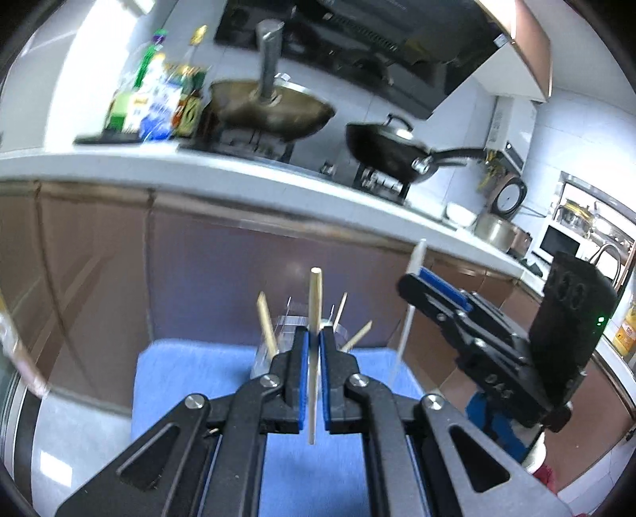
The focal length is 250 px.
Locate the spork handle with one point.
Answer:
(407, 318)

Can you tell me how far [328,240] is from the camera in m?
0.40

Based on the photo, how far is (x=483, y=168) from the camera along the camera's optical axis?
1088mm

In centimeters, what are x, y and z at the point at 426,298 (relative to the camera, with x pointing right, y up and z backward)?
(7.4, -2.0, -14.8)

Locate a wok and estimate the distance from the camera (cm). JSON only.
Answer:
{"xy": [274, 107], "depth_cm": 41.7}

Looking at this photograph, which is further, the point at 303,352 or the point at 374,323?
the point at 374,323

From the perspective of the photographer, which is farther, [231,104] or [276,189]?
[231,104]

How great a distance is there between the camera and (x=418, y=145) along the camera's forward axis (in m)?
0.54

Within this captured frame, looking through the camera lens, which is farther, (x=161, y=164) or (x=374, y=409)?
(x=161, y=164)

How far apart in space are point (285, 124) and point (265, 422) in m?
0.56

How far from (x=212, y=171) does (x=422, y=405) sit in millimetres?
330

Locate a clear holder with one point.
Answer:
(292, 322)

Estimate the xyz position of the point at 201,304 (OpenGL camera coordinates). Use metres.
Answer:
(-0.200, -0.064, -0.396)

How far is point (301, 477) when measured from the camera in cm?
26.4

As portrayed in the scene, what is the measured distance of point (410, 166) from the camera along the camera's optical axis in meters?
0.59

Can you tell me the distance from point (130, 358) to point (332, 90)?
104.4 cm

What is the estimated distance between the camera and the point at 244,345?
1.553 feet

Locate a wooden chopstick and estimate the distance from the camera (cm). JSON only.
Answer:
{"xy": [315, 302], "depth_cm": 13.1}

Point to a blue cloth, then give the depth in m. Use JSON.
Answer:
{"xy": [190, 370], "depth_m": 0.373}

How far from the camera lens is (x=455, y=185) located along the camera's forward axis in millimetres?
1103

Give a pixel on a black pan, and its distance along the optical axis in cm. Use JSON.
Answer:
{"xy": [390, 149], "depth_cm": 57.0}

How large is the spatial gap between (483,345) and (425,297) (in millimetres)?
52

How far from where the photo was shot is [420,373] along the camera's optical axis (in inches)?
32.42
